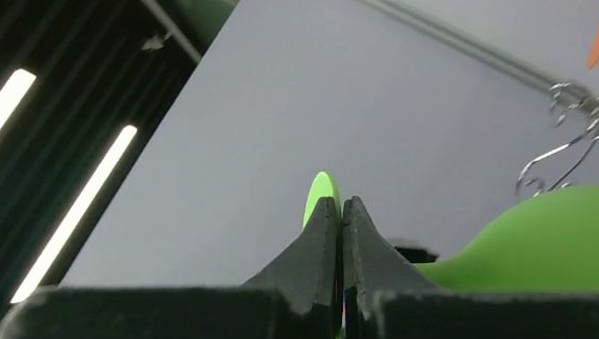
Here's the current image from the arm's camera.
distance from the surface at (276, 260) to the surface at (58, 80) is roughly 96 inches
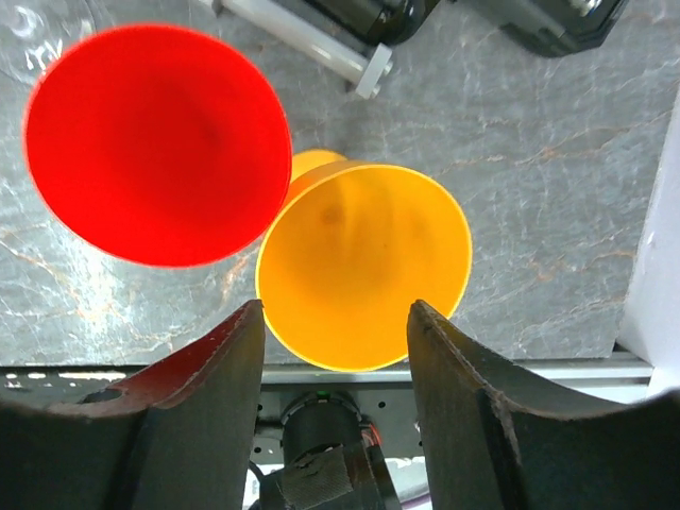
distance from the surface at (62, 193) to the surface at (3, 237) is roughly 8 inches
